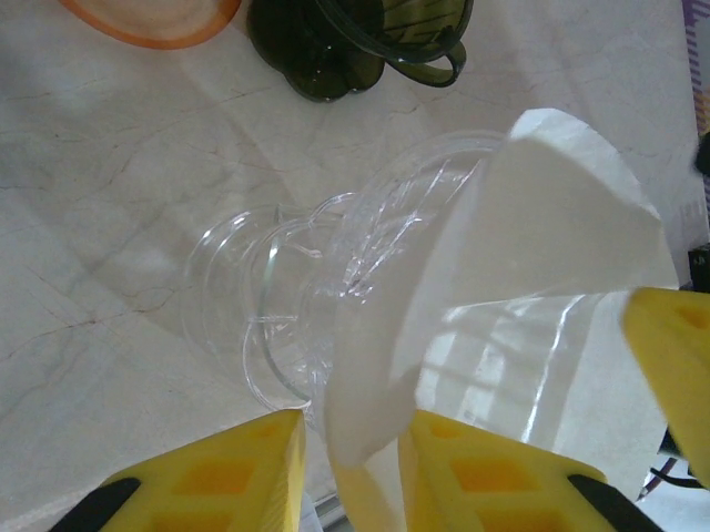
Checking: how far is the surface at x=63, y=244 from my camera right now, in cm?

approximately 20.8 centimeters

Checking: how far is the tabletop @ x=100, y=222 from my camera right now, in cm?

approximately 21.6 centimeters

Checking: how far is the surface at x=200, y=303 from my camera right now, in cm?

approximately 24.0 centimeters

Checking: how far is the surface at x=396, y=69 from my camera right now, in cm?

approximately 25.9 centimeters

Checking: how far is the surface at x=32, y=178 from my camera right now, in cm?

approximately 20.2 centimeters

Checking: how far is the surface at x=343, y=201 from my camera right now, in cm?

approximately 28.4 centimeters

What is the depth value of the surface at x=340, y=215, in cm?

approximately 28.1 centimeters

